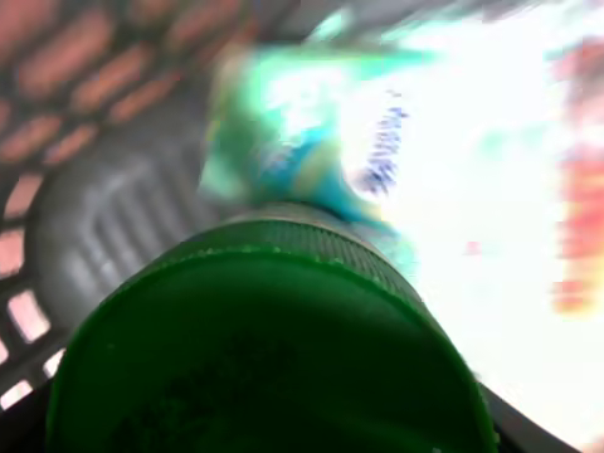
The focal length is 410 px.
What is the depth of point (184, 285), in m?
0.061
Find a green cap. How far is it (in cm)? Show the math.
Pixel: (267, 346)
Endpoints: (76, 336), (446, 336)
Apparent span = 446 - 76 = 370 px
Real span ≈ 5.5 cm
Distance = focal length · real span / apparent span = 410 · 5.5 / 370 = 6.1 cm
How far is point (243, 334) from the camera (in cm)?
6.0
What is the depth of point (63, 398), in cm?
6.2
